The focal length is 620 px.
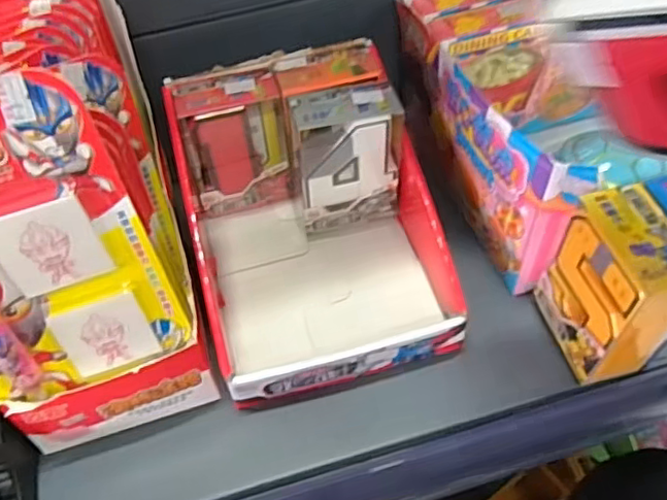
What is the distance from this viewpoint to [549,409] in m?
0.49

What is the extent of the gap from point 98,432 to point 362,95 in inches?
10.94

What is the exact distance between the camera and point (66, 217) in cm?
29.4

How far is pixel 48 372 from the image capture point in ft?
1.14

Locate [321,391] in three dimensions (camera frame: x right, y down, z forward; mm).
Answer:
(-9, 94, 414)

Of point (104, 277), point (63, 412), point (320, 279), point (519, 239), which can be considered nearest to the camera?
point (104, 277)

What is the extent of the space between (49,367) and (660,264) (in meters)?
0.33

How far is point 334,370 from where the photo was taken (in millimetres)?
397

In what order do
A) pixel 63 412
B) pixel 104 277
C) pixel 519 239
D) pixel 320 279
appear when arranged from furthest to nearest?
1. pixel 320 279
2. pixel 519 239
3. pixel 63 412
4. pixel 104 277

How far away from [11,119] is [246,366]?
0.22 metres

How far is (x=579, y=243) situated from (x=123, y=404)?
0.29 meters

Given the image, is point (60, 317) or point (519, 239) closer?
point (60, 317)

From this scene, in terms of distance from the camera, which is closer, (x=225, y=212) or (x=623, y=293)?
(x=623, y=293)

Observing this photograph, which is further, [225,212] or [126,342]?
[225,212]

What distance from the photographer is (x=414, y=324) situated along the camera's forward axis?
0.44m

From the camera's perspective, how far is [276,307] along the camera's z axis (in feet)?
1.49

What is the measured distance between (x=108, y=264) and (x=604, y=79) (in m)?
0.24

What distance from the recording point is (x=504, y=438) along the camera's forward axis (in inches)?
20.02

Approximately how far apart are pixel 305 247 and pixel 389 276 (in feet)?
0.23

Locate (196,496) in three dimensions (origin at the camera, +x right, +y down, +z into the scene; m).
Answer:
(-0.098, 0.176, 0.445)

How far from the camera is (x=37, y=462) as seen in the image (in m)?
0.39

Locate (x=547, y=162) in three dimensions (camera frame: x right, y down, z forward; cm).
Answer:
(12.3, -5.0, 36.3)

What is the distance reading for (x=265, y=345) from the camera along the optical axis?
17.07 inches
